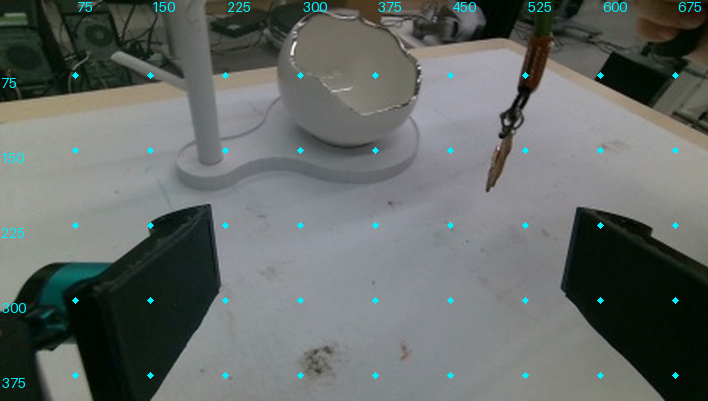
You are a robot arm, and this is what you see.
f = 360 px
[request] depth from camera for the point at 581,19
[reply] 351.1 cm
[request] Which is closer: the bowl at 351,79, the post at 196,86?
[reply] the post
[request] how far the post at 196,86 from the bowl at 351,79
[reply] 17.0 cm
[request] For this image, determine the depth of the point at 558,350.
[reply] 25.1 cm
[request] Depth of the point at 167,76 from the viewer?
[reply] 25.9 cm
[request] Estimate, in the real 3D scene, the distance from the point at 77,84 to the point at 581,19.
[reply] 413.6 cm
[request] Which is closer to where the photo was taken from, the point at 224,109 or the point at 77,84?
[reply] the point at 224,109
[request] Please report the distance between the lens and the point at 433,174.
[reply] 37.6 cm
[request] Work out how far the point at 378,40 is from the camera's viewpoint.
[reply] 36.9 cm
